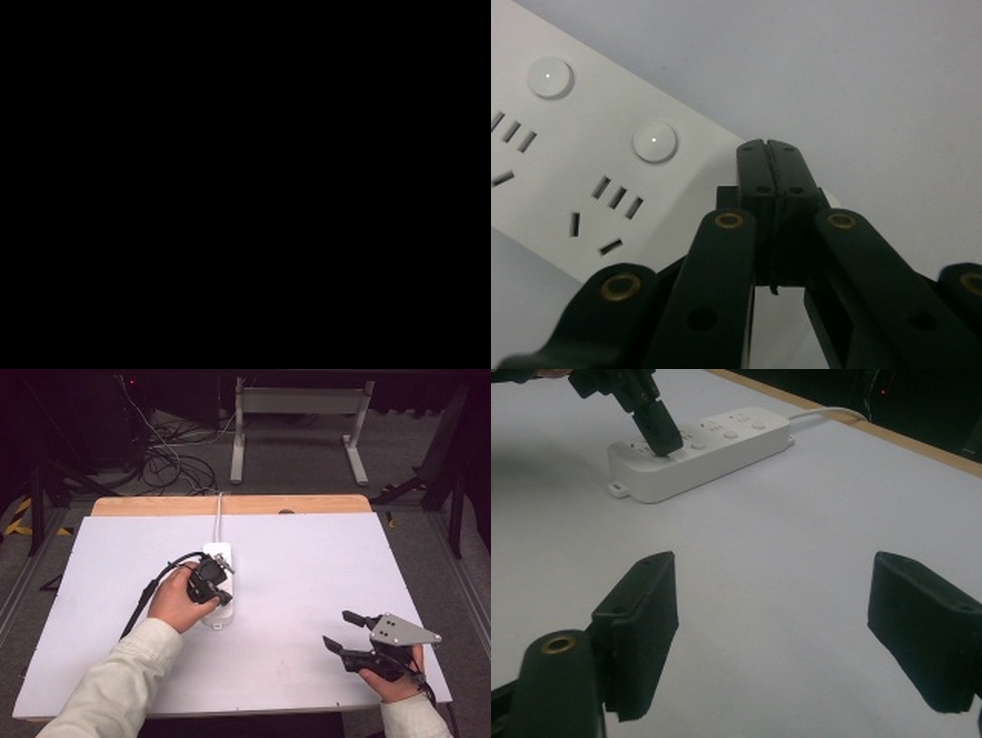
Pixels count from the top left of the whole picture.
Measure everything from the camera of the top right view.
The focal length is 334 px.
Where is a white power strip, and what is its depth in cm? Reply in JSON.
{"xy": [531, 176], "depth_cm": 10.9}
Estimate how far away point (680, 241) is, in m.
0.109
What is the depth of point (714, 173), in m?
0.113
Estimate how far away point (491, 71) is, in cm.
11.3
